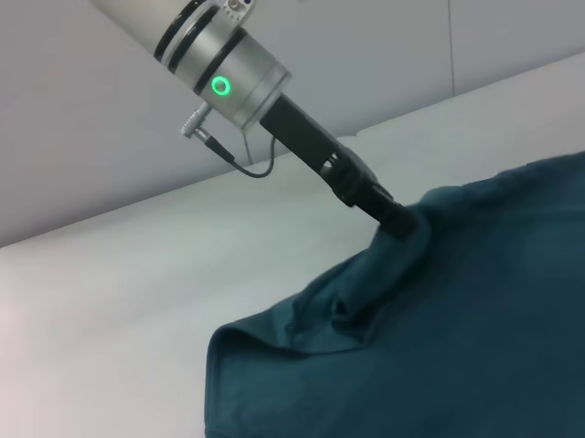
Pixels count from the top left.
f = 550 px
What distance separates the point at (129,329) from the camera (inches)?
20.0
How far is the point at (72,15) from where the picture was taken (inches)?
26.4
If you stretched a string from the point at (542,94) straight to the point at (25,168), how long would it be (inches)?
30.1
